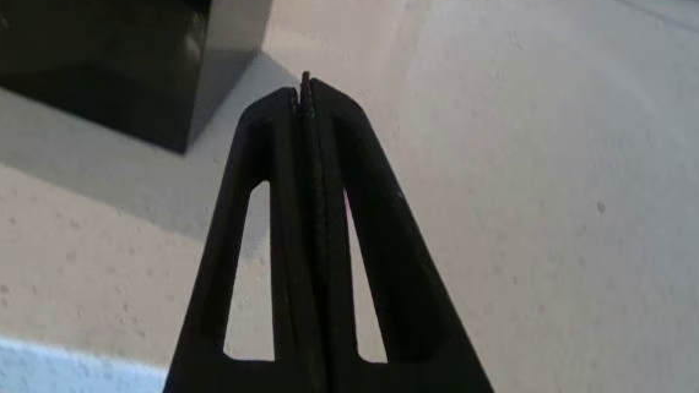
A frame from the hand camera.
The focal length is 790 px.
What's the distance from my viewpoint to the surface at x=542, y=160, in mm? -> Its depth is about 479 mm.
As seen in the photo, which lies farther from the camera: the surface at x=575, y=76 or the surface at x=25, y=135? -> The surface at x=575, y=76 is the more distant one.
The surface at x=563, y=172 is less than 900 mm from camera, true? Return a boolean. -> true
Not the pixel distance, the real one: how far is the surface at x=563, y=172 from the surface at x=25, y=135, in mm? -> Roughly 300 mm.
